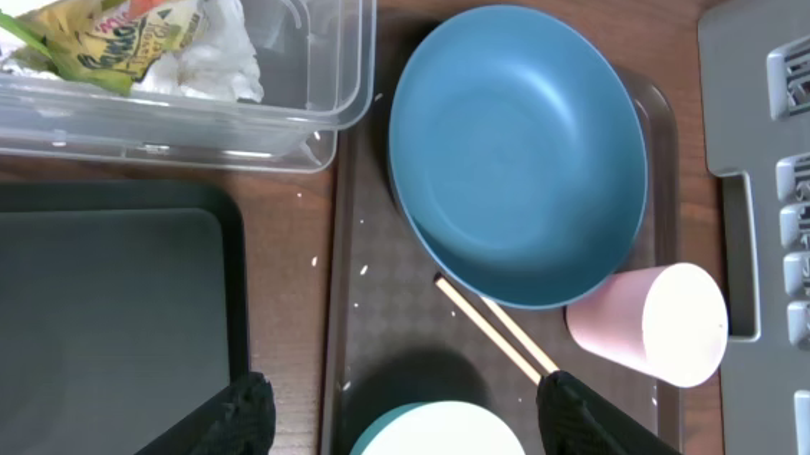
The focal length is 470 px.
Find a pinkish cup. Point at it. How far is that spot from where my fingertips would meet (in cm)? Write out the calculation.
Where the fingertips would meet: at (398, 397), depth ≈ 9.5 cm
Pinkish cup: at (649, 322), depth ≈ 28.5 cm
Forward = object depth - fingertip depth = 28.5 - 9.5 = 19.0 cm
Right of the fingertips ≈ 15.2 cm
Down from the fingertips ≈ 2.2 cm
Total distance = √(forward² + right² + down²) = √(19.0² + 15.2² + 2.2²) = 24.4 cm
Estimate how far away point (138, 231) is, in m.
0.262
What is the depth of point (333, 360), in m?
0.296
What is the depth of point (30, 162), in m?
0.245
